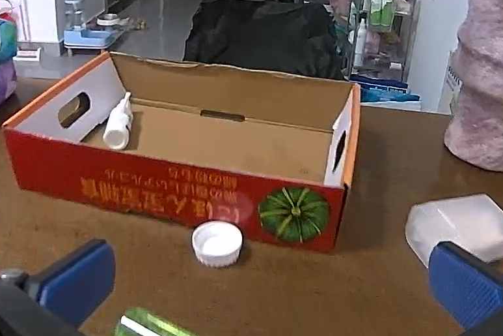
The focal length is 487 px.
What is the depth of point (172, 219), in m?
0.439
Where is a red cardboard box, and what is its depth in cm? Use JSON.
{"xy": [169, 182], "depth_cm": 41.2}
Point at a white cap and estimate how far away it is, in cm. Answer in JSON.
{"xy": [215, 244], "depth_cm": 39.7}
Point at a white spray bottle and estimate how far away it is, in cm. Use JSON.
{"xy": [118, 123], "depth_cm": 54.3}
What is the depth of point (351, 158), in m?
0.425
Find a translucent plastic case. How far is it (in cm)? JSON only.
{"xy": [462, 228], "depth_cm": 39.3}
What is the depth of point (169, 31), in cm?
341.7
